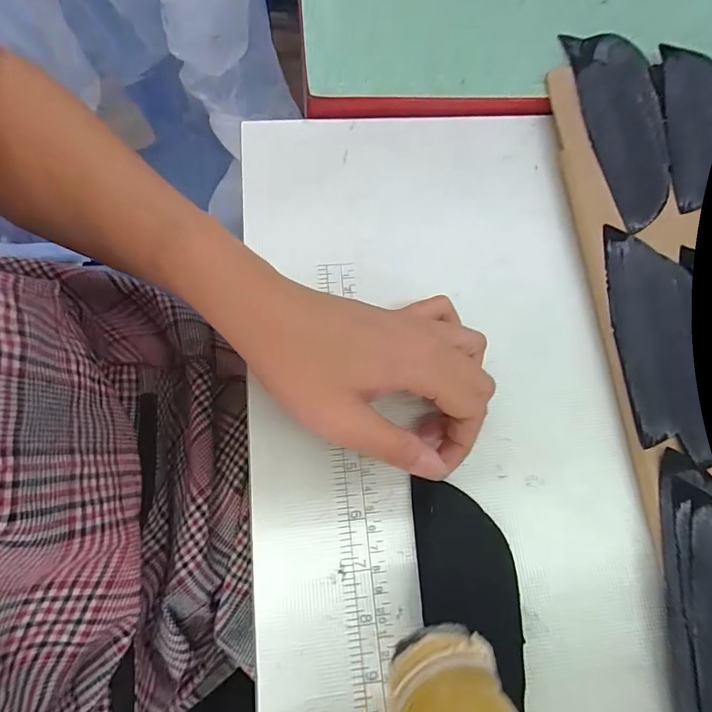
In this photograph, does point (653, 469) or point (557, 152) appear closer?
point (653, 469)

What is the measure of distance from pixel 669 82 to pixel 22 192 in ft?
1.390

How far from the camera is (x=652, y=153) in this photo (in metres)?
0.288

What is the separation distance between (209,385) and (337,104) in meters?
0.216

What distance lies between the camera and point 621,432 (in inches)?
9.59

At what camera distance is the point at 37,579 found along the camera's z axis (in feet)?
0.633

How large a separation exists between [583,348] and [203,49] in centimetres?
45.9

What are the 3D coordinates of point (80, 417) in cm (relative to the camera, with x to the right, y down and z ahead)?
(-13.9, 3.1, 21.3)

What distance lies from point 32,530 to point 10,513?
0.013m

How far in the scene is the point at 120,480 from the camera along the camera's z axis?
0.759ft

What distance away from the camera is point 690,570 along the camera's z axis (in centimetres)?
22.3

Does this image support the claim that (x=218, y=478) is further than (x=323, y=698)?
Yes

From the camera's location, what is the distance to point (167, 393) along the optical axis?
1.034ft

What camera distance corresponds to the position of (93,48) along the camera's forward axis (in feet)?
2.075

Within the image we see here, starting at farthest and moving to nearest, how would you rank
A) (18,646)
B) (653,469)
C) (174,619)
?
(174,619), (653,469), (18,646)

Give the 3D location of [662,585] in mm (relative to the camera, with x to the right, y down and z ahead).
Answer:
(162, 121, 223)

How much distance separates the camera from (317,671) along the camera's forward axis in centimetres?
20.9

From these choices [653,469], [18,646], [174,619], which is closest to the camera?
[18,646]

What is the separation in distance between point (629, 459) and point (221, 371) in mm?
294

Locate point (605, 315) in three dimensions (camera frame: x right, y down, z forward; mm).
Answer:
(154, -25, 260)

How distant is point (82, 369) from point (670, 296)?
0.343 m

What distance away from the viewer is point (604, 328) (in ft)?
0.851

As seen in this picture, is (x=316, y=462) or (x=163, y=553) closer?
(x=316, y=462)
